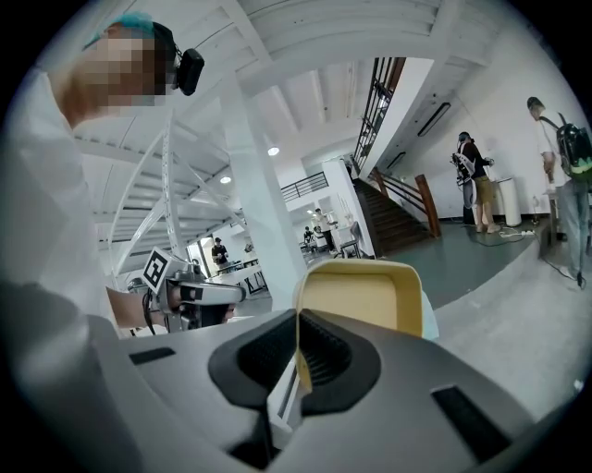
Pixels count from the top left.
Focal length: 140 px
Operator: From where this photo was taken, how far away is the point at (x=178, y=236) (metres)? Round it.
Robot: Approx. 0.43 metres
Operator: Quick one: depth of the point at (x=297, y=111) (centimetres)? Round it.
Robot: Approx. 502 centimetres
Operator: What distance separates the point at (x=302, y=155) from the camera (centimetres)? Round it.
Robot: Approx. 664 centimetres
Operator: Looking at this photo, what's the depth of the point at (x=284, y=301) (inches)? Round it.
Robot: Approx. 32 inches
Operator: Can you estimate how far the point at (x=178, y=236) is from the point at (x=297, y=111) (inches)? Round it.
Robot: Approx. 289 inches
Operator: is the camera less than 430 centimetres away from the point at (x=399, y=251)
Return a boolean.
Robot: True
